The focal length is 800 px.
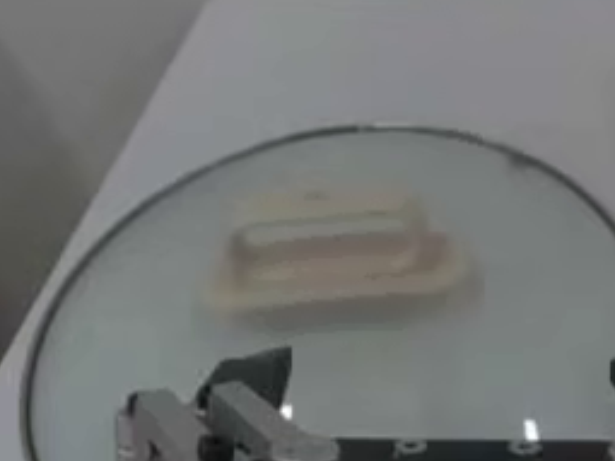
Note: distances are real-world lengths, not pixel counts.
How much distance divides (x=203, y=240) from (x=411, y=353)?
13.3 cm

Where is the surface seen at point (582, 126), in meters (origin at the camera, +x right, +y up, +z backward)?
(0.163, 0.061, -0.451)

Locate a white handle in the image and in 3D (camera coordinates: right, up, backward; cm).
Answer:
(338, 259), at (1.4, -1.2, -34.0)

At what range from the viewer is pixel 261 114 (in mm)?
512

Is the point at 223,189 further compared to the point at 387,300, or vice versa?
the point at 223,189

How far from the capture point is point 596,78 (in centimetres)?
48.4

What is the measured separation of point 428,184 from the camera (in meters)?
0.424

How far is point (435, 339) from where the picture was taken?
1.147ft

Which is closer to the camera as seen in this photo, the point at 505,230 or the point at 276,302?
the point at 276,302

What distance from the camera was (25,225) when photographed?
2.997 ft

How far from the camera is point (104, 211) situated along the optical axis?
45.9 centimetres

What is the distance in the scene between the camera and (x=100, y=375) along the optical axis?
36.8 cm

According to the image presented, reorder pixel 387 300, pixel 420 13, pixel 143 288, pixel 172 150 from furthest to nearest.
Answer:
pixel 420 13
pixel 172 150
pixel 143 288
pixel 387 300

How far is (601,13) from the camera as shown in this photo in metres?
0.544

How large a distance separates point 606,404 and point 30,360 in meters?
0.253

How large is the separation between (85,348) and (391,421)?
0.147 m

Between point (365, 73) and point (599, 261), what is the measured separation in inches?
9.02

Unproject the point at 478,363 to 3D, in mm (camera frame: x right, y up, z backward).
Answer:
(74, -56, -336)
